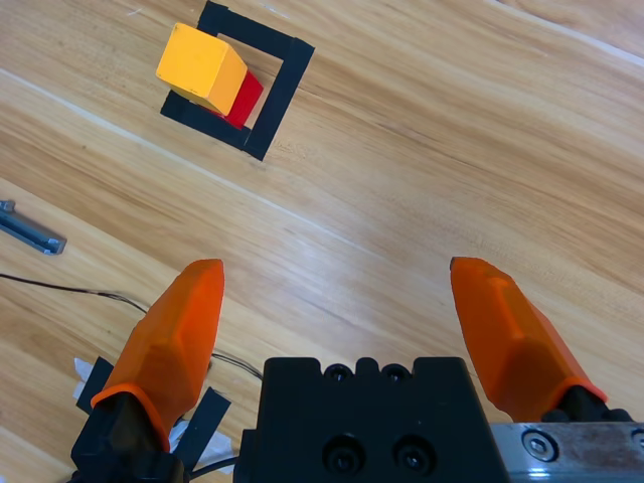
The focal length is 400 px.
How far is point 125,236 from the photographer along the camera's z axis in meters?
0.354

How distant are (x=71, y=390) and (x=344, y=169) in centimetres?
32.9

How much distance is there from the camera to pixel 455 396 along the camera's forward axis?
0.075 meters

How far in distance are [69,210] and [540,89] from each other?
41.5 cm

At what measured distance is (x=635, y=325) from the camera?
0.304 m

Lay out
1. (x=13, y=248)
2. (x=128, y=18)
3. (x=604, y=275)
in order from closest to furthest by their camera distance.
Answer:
(x=604, y=275), (x=128, y=18), (x=13, y=248)

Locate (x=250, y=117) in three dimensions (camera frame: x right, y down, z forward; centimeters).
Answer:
(-6.1, -11.2, 33.3)

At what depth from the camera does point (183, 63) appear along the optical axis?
255 millimetres

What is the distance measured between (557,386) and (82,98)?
411mm

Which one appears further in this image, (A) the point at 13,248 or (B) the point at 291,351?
(A) the point at 13,248

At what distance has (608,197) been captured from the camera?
30.0cm

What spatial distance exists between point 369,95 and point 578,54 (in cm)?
15.9

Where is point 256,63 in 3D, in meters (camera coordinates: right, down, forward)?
(-0.055, -0.156, 0.329)

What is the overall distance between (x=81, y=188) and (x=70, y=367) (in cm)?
16.9

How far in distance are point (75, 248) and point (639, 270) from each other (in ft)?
1.564

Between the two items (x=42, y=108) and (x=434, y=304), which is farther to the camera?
(x=42, y=108)

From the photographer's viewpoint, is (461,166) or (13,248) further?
(13,248)

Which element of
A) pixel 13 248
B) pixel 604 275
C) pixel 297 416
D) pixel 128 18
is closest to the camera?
pixel 297 416

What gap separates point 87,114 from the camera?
1.153ft

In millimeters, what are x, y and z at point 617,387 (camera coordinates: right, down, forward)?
(235, 110, 309)

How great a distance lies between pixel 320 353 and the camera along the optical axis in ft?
1.109

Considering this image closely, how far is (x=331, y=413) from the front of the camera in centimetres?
7.3

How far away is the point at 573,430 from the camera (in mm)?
75
